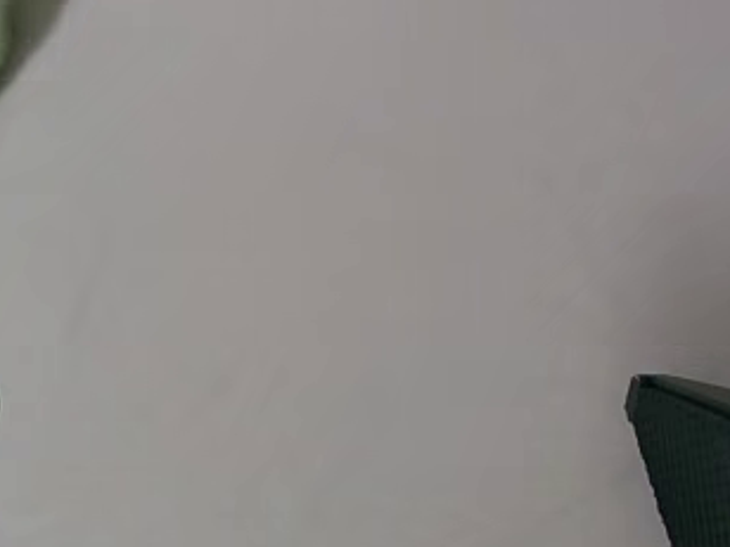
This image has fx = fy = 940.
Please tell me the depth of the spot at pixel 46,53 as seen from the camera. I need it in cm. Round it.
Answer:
It's 32 cm away.
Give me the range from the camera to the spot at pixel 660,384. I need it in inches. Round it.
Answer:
The spot at pixel 660,384 sits about 4 in away.
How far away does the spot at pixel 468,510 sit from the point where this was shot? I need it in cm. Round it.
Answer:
Close to 15 cm.
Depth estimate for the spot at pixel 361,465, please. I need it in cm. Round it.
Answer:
Depth: 17 cm.
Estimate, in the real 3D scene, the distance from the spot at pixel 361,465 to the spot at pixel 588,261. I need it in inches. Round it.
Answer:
approx 2 in
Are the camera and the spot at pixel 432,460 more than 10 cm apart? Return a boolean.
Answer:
True
